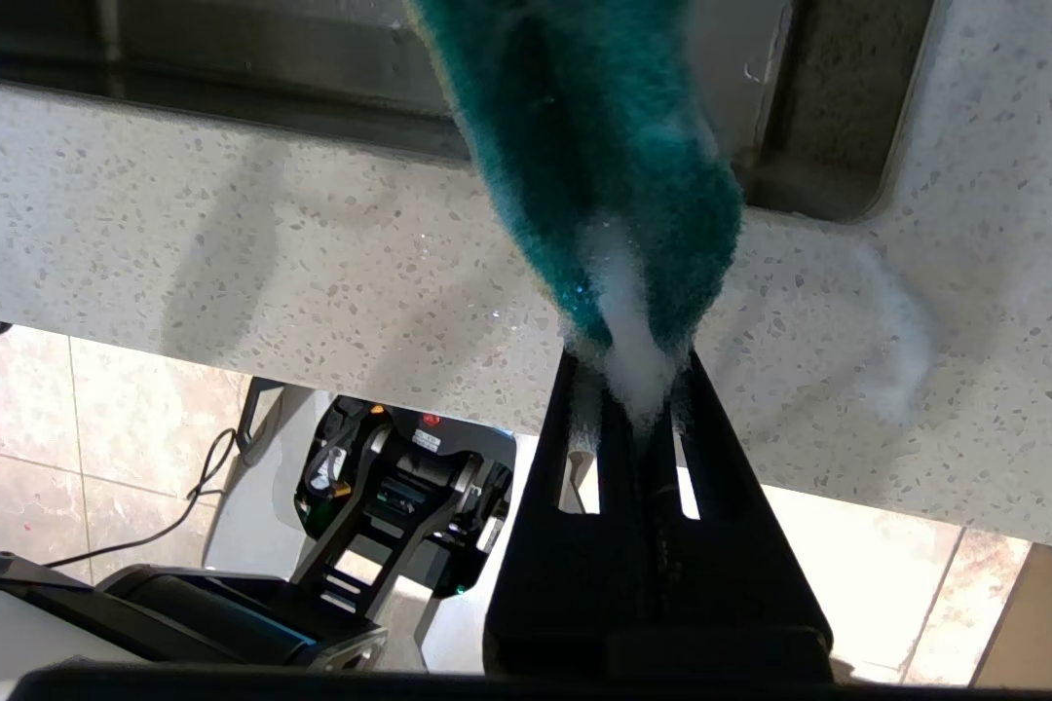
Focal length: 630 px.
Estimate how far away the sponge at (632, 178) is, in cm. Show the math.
Physical size ≈ 3.2 cm
Endpoints: (504, 227), (717, 146)
Apparent size = √((717 - 504)² + (227 - 146)²) = 228 px
Distance = focal length · physical size / apparent size = 630 · 3.2 / 228 = 8.8 cm
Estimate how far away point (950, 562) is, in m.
1.142
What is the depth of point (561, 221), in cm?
8.8
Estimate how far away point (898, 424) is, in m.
0.235
